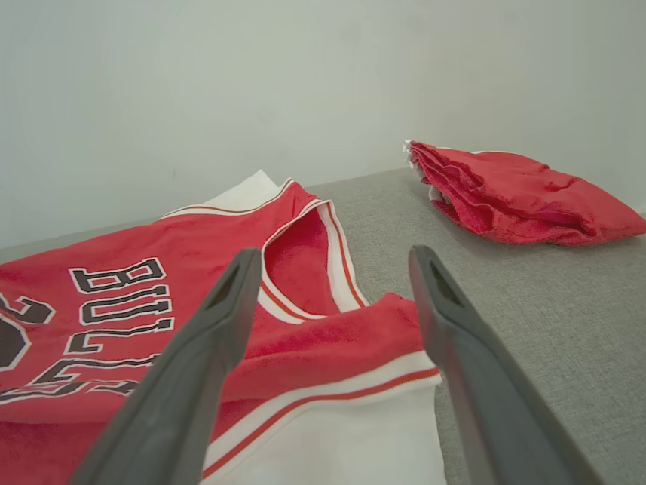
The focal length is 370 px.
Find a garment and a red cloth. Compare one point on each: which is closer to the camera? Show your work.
Garment: at (17, 345), depth ≈ 21.3 cm
Red cloth: at (516, 201), depth ≈ 27.7 cm
Comparison: 21.3 < 27.7
Closer: garment
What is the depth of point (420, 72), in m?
0.583
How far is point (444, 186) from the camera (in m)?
0.318
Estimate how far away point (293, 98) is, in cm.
57.3
